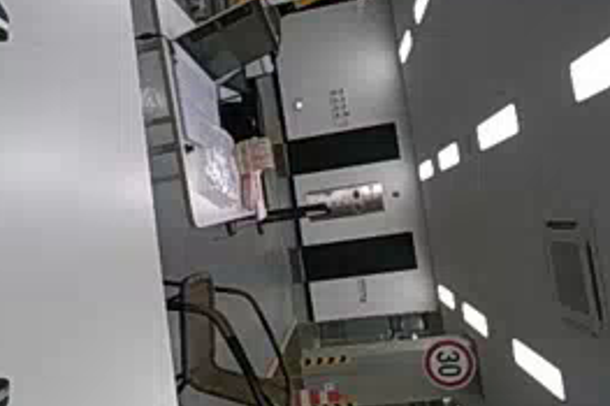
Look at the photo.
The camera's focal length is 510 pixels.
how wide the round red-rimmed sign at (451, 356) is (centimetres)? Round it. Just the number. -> 44
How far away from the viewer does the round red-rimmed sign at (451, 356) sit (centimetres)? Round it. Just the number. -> 449
